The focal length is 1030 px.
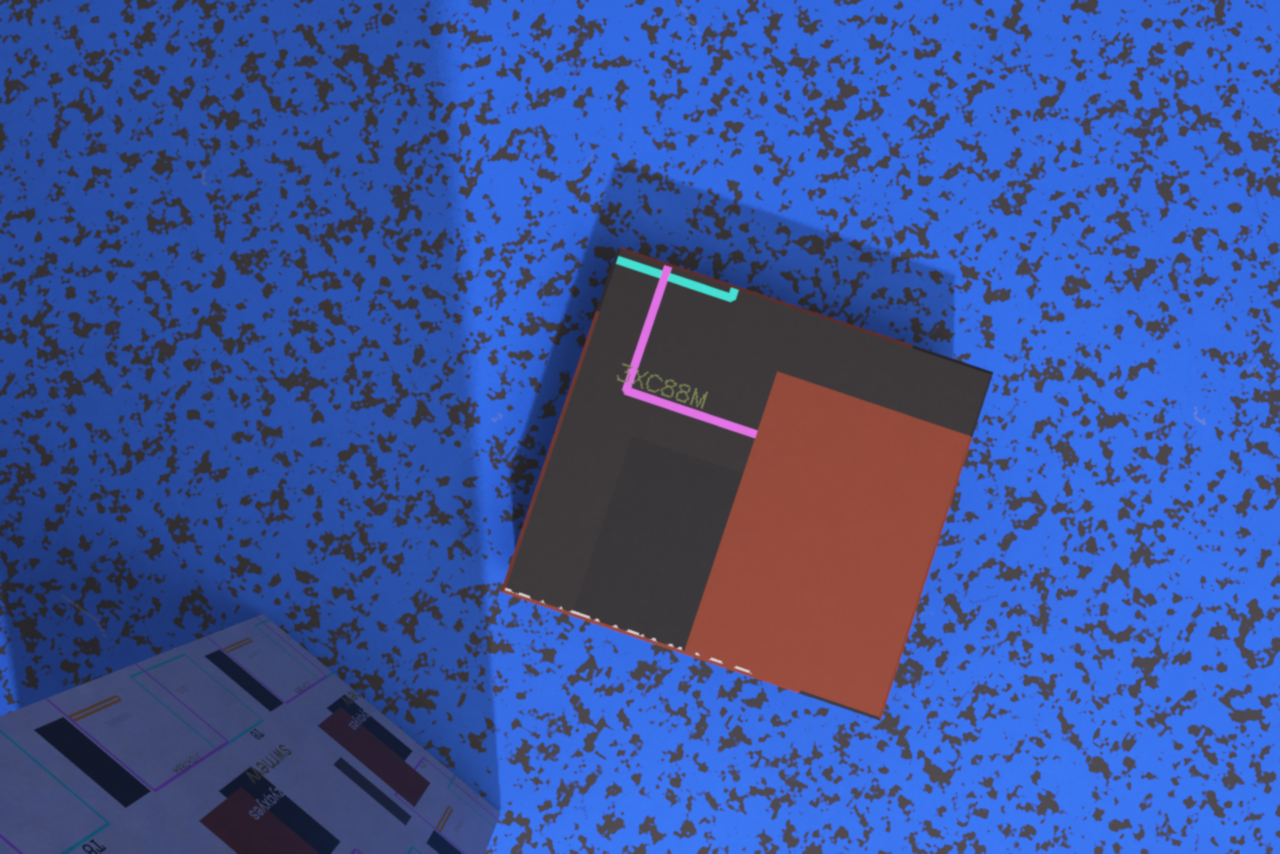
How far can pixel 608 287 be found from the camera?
207mm

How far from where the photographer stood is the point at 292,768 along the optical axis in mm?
180

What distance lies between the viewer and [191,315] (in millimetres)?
235

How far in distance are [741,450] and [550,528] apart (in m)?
0.04

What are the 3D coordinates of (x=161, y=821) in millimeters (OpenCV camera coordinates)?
(-66, 54, 141)

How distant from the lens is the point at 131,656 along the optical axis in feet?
0.76

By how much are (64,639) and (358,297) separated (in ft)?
0.33

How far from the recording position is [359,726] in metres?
0.22

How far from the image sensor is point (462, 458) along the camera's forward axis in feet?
0.77

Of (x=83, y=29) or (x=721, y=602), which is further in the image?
(x=83, y=29)

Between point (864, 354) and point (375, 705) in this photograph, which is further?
point (375, 705)

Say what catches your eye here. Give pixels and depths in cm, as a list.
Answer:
- box (748,483): 20.6 cm

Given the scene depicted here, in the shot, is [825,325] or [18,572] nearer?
[825,325]

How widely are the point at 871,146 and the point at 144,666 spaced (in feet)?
0.60

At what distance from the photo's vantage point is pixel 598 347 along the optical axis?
0.679ft

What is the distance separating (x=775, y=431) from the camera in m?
0.21

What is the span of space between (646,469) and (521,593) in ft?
0.12

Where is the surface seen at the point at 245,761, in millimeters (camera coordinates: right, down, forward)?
(-66, 56, 171)
